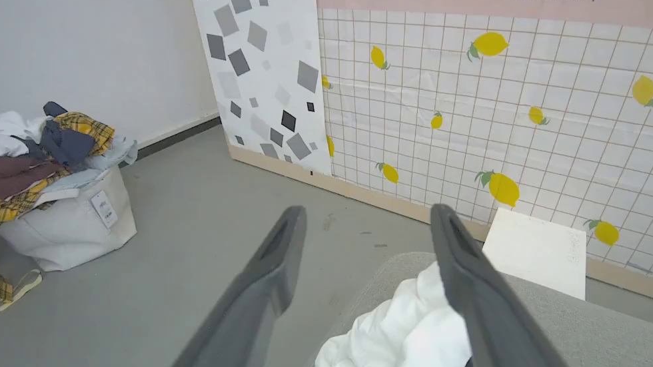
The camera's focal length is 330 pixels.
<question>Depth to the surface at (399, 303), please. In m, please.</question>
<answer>roughly 0.317 meters</answer>
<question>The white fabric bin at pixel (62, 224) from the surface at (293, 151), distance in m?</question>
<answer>roughly 0.722 meters</answer>
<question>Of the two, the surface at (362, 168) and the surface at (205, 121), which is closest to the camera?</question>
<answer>the surface at (362, 168)</answer>
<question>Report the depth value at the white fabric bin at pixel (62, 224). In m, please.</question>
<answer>roughly 0.948 meters</answer>
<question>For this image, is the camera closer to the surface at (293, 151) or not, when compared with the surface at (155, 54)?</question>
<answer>yes</answer>
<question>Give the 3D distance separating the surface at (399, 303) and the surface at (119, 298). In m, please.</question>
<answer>roughly 0.897 meters</answer>
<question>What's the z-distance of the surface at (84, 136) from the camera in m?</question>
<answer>roughly 0.947 meters</answer>
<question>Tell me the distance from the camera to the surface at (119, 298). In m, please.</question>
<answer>roughly 0.918 meters</answer>
